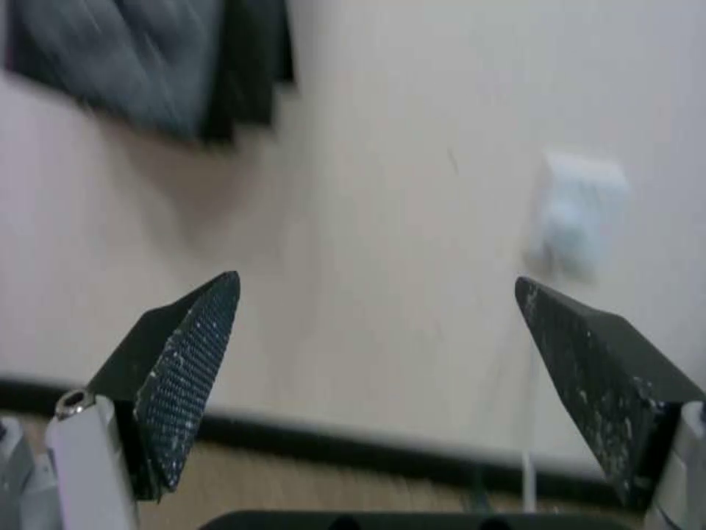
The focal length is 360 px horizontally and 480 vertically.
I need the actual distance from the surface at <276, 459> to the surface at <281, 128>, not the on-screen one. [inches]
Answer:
Close to 15 inches.
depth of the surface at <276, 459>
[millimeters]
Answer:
Depth: 555 millimeters.
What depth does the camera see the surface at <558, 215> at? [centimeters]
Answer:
That's 39 centimeters.
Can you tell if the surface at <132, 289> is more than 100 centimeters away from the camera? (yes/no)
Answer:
no
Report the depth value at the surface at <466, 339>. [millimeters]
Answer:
The depth is 465 millimeters.
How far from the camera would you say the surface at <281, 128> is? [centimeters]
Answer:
40 centimeters from the camera.
